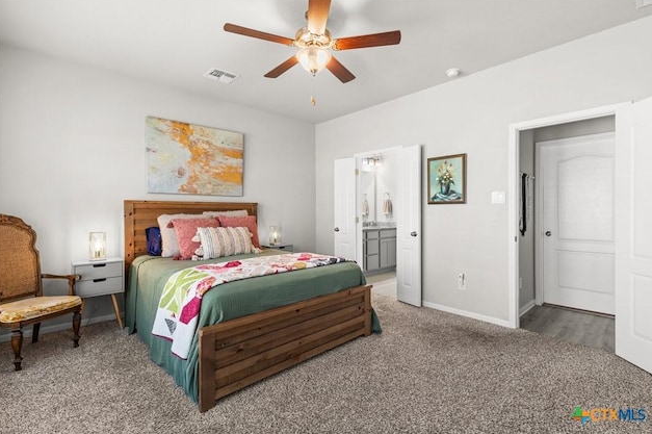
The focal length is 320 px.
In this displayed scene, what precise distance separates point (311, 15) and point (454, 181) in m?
2.45

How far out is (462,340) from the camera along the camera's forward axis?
294 cm

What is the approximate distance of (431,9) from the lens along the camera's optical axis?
2.36 m

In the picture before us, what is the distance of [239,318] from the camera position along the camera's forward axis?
2143 millimetres

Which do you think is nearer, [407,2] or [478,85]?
[407,2]

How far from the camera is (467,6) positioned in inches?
91.6

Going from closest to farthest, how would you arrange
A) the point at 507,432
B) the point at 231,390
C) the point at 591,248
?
the point at 507,432
the point at 231,390
the point at 591,248

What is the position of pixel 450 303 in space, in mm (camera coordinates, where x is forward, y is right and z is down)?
(3781, 1471, 1016)

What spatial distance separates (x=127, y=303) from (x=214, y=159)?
1.97 m

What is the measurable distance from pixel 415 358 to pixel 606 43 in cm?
306

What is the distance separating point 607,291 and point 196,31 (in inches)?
200

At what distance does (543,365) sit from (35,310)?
12.8ft

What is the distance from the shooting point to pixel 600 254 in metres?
3.77

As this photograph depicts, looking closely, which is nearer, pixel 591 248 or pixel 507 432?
pixel 507 432

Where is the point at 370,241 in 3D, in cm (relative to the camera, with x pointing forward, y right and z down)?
(589, 82, 46)

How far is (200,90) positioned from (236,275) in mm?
2689

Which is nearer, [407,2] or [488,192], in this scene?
[407,2]

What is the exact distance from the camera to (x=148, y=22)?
254cm

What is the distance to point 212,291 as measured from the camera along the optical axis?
2104 millimetres

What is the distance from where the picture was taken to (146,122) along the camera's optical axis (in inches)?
146

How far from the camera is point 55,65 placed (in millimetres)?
3170

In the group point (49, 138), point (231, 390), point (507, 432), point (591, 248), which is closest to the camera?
point (507, 432)

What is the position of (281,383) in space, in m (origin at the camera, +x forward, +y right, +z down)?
(2.24, -0.31, 1.16)
